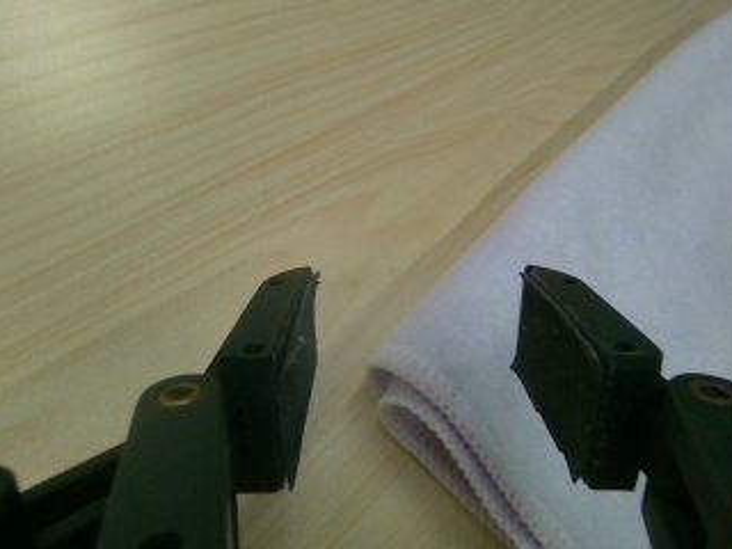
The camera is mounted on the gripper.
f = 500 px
the towel at (x=435, y=424) distance from the point at (x=474, y=298) ... 39 millimeters
the point at (x=710, y=74) distance from the point at (x=28, y=136) ... 317 millimeters
the point at (x=730, y=220) distance from the point at (x=78, y=424) ... 252 millimeters
